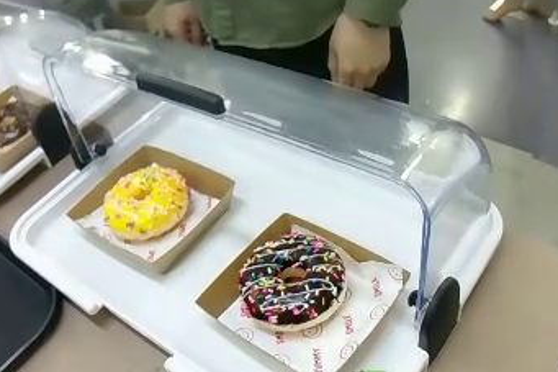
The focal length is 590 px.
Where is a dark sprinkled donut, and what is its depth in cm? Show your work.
Location: (290, 282)
Endpoints: (239, 281), (344, 281)
Span in the image = 344 - 239 = 105 px
Real span: about 9.1 cm
Distance from the camera = focal length * real span / span in the image = 590 * 9.1 / 105 = 51.1 cm
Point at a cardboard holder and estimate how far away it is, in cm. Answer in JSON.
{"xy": [207, 181], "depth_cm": 63.0}
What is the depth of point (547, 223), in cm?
146.3
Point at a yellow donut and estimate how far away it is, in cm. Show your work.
Location: (146, 204)
Endpoints: (107, 219), (188, 187)
Span in the image = sqrt((188 - 107)^2 + (219 - 187)^2) = 87 px
Real span: about 9.3 cm
Distance from the camera = focal length * real span / span in the image = 590 * 9.3 / 87 = 63.1 cm
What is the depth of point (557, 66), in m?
2.048
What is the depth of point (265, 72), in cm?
48.2
